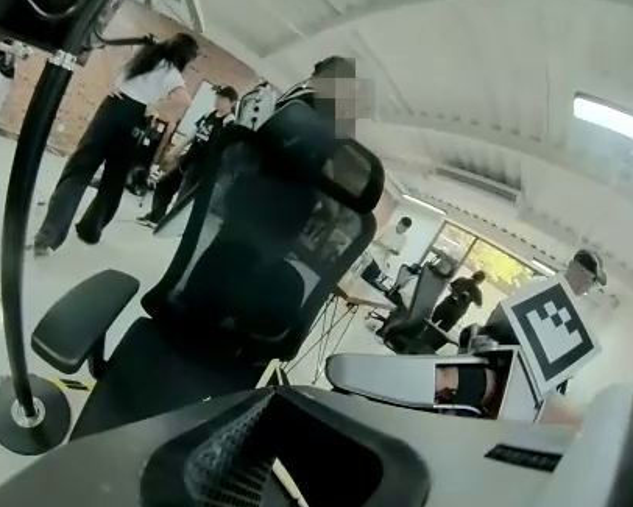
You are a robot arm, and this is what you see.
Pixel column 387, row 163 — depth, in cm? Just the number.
472.7
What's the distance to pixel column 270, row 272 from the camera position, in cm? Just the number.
61.7
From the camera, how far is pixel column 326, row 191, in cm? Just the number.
62.5
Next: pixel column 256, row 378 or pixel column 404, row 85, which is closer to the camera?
pixel column 256, row 378
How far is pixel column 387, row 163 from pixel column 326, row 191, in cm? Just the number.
467.5
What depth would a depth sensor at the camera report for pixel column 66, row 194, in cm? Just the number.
91.7
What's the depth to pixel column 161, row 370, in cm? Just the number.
42.2
